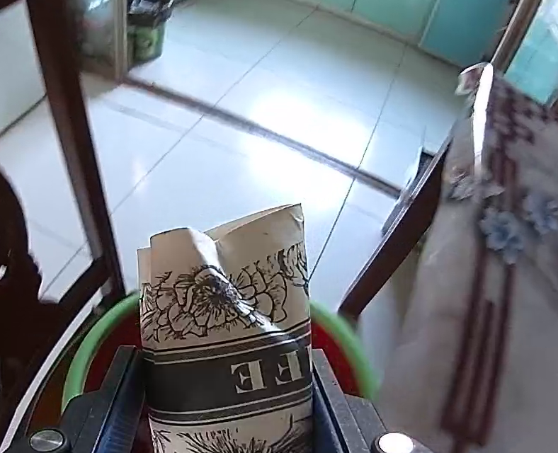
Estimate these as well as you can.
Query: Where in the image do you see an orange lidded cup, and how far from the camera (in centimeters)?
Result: No orange lidded cup in view.
Query: Point to the crushed white paper cup, then give the depth in centimeters.
Result: <233, 391>, 9 centimetres
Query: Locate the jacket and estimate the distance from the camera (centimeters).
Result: No jacket visible.
